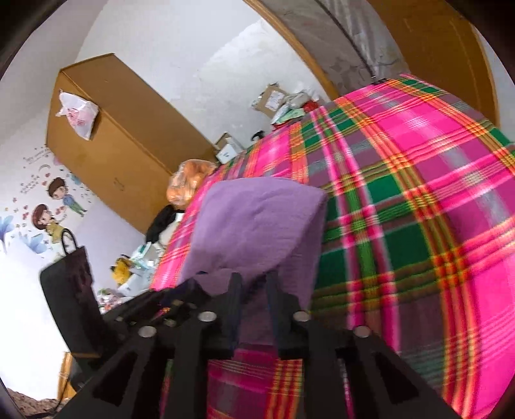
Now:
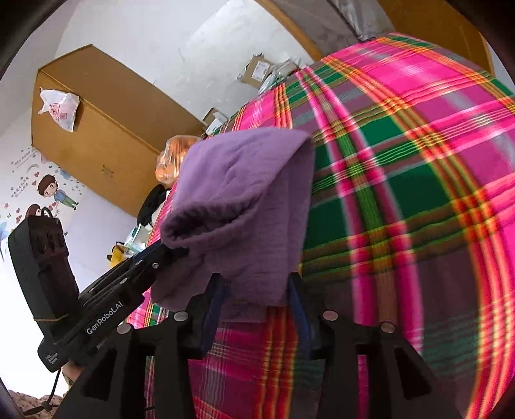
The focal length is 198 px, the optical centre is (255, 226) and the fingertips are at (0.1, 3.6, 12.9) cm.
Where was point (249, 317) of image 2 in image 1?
[266, 341]
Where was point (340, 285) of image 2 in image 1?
[339, 319]
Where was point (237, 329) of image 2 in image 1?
[254, 350]
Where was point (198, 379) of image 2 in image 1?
[213, 392]
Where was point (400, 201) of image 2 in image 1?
[391, 256]
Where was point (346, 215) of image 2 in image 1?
[347, 264]
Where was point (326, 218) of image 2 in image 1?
[331, 265]
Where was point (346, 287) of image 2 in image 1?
[343, 320]
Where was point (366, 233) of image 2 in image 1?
[362, 280]
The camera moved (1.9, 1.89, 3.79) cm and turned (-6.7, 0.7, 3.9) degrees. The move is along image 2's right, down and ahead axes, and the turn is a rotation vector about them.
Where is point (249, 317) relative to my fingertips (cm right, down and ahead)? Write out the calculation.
Match in image 1: (266, 341)
Lens distortion: too large to triangulate
Estimated depth ≈ 14.1 cm
Right of the camera ≈ -0.4 cm
Down from the camera ≈ 7.0 cm
Offset = (right, down, depth) - fingertips = (-0.4, 7.0, 14.1) - (0.1, 3.6, 12.9) = (-0.5, 3.4, 1.2) cm
Is that point where the fingertips would close? no
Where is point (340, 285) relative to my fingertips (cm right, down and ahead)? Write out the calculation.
Match in image 1: (339, 319)
Lens distortion: too large to triangulate
Estimated depth ≈ 12.0 cm
Right of the camera ≈ 5.7 cm
Down from the camera ≈ 3.9 cm
Offset = (right, down, depth) - fingertips = (5.7, 3.9, 12.0) - (0.1, 3.6, 12.9) = (5.6, 0.3, -0.9) cm
Is that point where the fingertips would close? no
